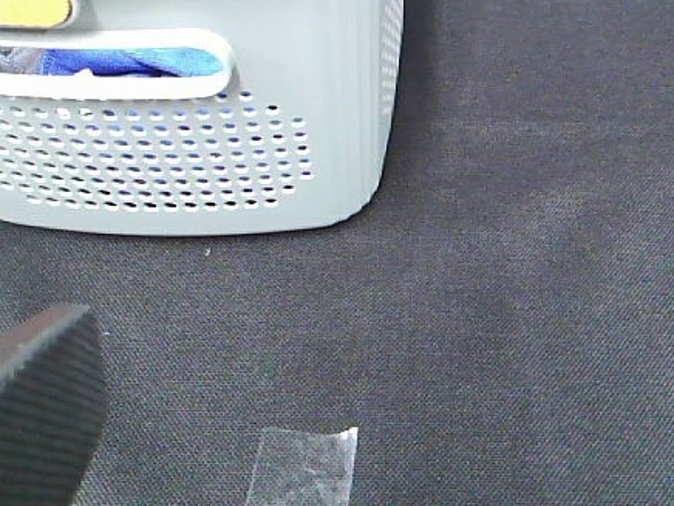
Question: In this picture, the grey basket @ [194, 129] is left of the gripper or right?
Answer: Left.

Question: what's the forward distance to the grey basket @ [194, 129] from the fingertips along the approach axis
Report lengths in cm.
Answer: 22.6 centimeters.

